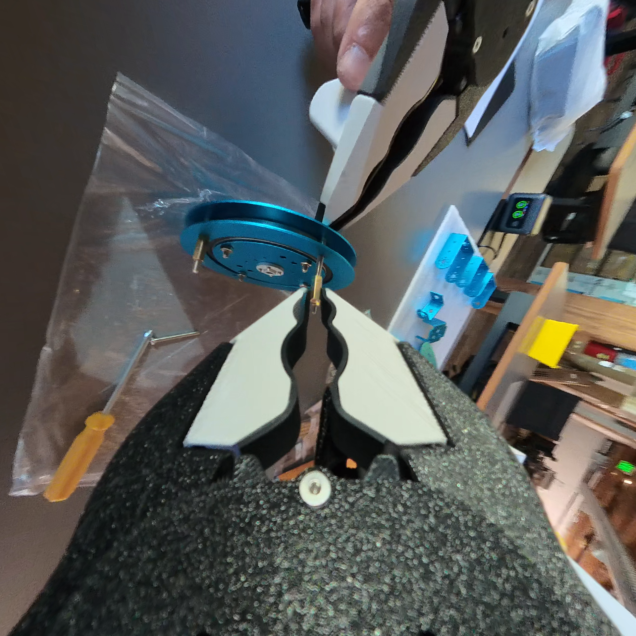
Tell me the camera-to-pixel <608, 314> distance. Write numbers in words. One thousand eight hundred ninety-seven millimetres
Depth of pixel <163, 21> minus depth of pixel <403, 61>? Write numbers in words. Forty-seven millimetres
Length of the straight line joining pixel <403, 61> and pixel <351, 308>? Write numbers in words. One hundred four millimetres
